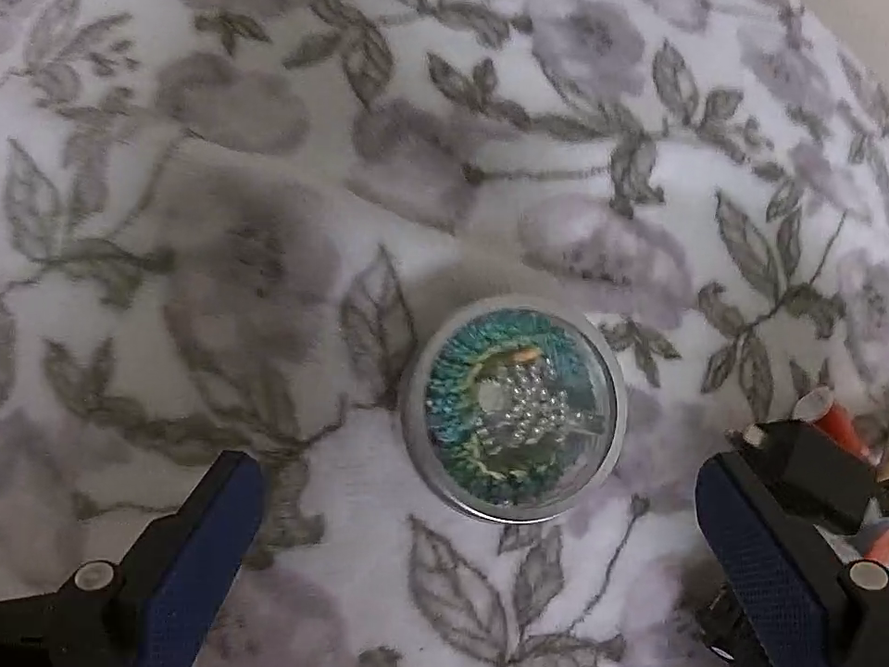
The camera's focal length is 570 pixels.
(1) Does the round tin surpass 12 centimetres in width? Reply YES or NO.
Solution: NO.
